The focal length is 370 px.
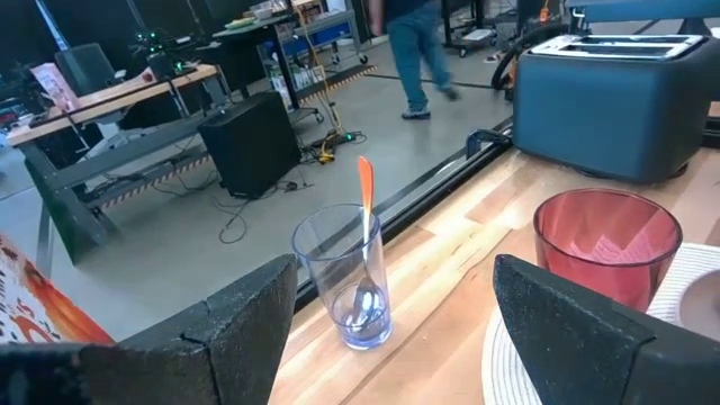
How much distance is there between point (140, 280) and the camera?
2079 mm

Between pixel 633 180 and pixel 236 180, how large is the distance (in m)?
2.351

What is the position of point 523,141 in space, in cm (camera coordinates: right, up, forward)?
(28.0, 11.3, 63.4)

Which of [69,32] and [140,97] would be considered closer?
[140,97]

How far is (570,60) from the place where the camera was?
513 mm

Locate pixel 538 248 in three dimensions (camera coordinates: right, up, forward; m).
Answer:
(0.132, -0.032, 0.273)

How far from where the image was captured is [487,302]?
419mm

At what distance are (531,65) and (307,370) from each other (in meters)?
0.536

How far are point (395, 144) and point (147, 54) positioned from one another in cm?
185.9

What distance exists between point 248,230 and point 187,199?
0.854 meters

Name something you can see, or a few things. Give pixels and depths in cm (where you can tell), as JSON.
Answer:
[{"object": "spoon", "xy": [366, 253], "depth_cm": 33.3}, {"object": "pink tumbler", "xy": [605, 248], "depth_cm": 30.2}, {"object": "clear glass", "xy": [345, 273]}]

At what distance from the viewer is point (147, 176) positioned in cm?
292.8

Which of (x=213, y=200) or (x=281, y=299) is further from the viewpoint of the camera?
(x=213, y=200)

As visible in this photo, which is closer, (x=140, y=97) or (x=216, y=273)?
(x=216, y=273)

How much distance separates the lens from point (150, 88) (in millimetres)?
2366

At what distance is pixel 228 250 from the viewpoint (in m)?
2.127

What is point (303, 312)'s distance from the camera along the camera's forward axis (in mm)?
467

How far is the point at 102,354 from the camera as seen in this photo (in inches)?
1.52
